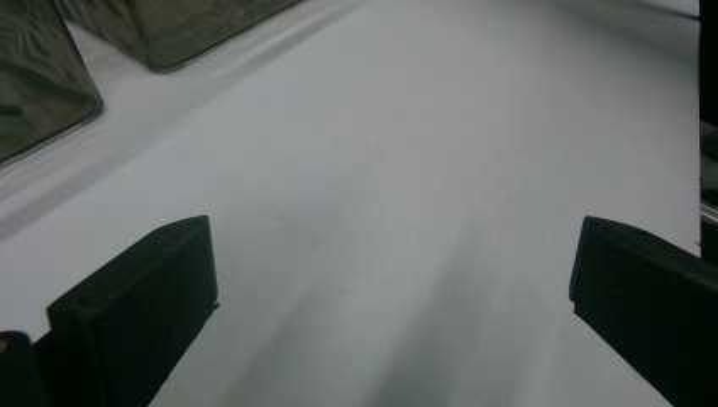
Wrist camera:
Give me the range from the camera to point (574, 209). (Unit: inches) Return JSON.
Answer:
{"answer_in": 7}
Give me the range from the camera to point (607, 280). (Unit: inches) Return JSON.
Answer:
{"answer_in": 3}
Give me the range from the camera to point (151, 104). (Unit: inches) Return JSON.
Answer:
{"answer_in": 7}
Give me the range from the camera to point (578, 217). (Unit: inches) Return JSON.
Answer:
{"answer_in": 7}
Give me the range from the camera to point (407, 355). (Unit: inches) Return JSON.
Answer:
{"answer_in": 5}
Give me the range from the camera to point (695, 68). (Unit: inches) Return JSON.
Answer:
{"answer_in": 11}
